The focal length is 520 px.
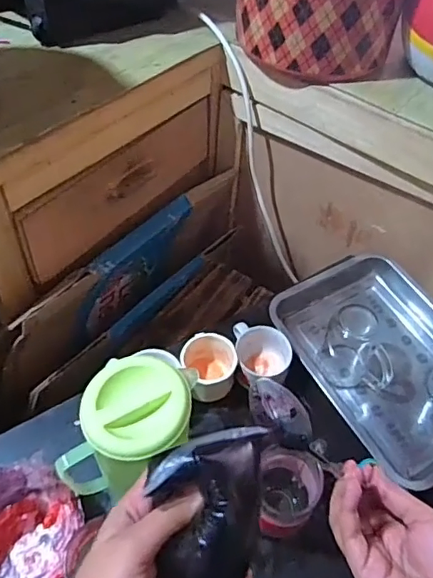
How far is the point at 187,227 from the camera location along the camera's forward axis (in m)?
1.06

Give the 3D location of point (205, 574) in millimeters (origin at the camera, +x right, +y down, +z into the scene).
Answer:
(-5, 157, 315)

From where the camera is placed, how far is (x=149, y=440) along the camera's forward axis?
0.55 m

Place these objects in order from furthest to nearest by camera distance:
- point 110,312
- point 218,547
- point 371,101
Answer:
point 110,312 → point 371,101 → point 218,547

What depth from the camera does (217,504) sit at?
0.32 metres

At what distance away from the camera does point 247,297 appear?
1.07 meters

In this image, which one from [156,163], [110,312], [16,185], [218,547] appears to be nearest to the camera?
[218,547]

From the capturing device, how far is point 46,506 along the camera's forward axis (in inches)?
26.74

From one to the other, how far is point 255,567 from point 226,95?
0.74m

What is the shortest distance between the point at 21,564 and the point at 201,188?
2.151 ft

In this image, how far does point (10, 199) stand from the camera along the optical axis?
2.296 ft

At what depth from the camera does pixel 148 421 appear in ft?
1.82

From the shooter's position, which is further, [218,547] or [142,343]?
[142,343]

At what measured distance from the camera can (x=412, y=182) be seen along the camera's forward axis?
2.693 feet

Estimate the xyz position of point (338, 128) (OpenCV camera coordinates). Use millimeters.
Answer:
(206, -273, 844)

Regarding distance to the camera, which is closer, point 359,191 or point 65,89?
point 65,89

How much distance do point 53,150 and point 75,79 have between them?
0.12 meters

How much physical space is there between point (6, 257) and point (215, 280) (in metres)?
0.44

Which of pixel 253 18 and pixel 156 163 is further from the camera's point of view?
pixel 156 163

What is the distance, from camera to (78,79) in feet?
2.42

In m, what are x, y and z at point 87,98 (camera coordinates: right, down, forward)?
(-0.183, -0.272, 0.734)

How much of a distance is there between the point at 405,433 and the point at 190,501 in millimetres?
549

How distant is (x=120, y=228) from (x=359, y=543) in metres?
0.63
